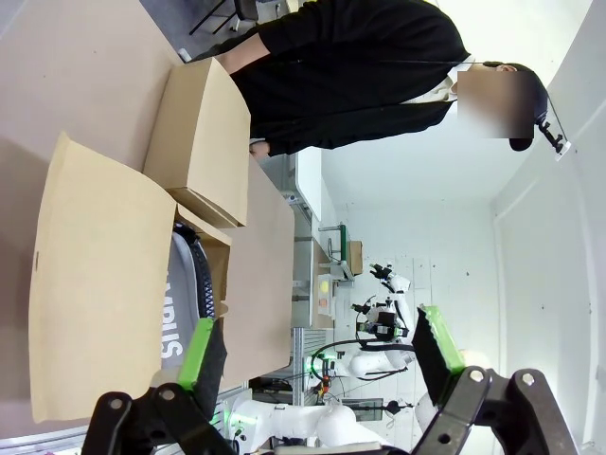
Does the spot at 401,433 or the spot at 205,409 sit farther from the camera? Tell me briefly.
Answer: The spot at 401,433, by depth.
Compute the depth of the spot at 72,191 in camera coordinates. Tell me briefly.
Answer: Close to 0.8 feet.
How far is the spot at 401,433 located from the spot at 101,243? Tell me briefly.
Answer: 11.8 feet
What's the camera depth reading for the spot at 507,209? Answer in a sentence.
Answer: The spot at 507,209 sits about 10.5 feet away.
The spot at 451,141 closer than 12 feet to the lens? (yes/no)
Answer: yes
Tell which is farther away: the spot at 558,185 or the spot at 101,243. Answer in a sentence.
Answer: The farther one is the spot at 558,185.
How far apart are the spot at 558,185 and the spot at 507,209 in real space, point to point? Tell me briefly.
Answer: Roughly 3.0 feet in a straight line.
